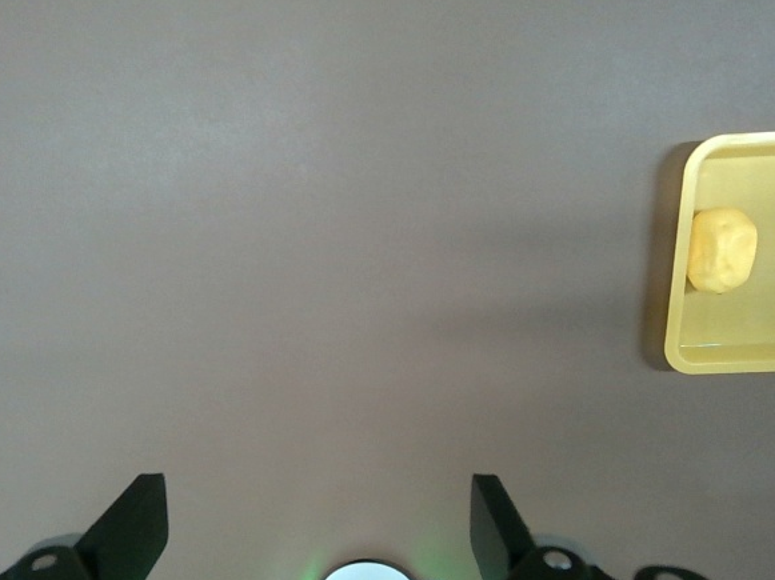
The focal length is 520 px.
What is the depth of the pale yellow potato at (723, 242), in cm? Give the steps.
Actual size ≈ 9.0 cm
Endpoints: (718, 293), (727, 208)
Size in the image = √((727 - 718)² + (293 - 208)²) = 85 px
Depth = focal length × actual size / size in the image = 520 × 9.0 / 85 = 55.1 cm
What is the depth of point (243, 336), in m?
0.63
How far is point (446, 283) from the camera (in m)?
0.60
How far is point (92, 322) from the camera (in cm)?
63.3
